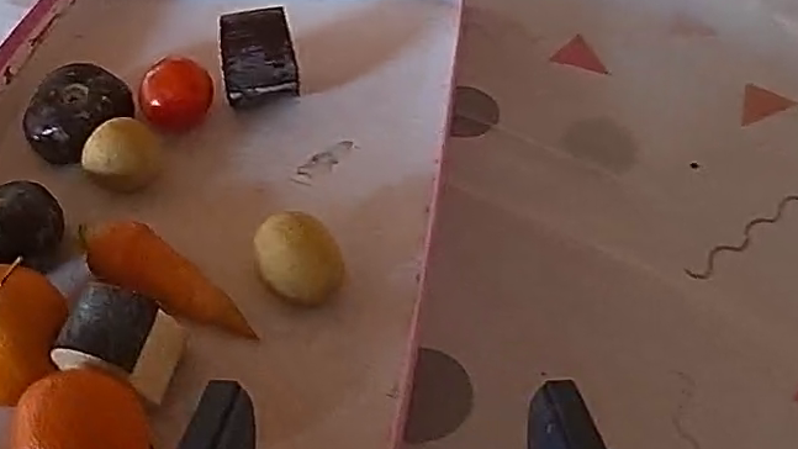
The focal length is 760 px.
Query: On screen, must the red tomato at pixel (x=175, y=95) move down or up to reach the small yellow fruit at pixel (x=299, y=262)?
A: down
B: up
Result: A
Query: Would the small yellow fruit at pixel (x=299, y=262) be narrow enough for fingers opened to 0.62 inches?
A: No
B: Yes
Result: A
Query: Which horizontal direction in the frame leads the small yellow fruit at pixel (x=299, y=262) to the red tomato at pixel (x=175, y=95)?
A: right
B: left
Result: B
